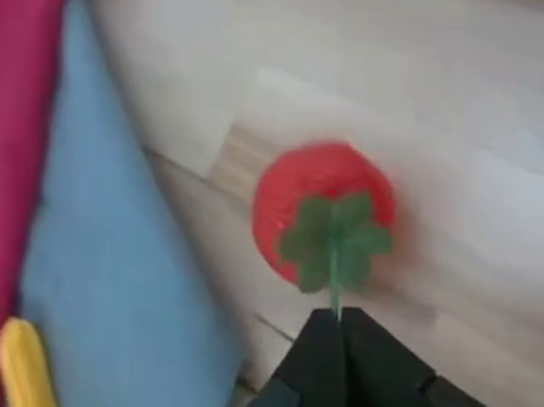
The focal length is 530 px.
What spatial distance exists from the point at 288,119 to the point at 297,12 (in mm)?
36

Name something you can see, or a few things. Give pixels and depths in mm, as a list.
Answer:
- red tomato (323, 214): 130 mm
- grey cloth (116, 294): 187 mm

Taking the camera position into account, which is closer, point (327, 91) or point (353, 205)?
point (353, 205)

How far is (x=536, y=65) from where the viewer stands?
0.456 feet

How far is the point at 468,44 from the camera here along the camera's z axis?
0.15 m

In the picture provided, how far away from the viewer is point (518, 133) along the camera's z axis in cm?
13.8

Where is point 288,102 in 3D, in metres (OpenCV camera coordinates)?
(0.005, -0.033, 0.176)

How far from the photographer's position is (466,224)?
14.1 centimetres

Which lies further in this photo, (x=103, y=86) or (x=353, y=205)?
(x=103, y=86)

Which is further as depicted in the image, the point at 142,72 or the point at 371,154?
the point at 142,72

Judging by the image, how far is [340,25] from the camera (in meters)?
0.17

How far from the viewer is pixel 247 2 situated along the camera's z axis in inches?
7.50

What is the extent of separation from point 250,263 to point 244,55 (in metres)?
0.07

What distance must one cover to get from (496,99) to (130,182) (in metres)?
0.12

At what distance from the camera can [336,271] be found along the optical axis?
13.1cm

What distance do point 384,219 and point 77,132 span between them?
0.418ft

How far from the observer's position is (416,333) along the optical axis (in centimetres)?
14.3

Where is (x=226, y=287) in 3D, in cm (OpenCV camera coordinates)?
(-1.5, 2.8, 17.6)
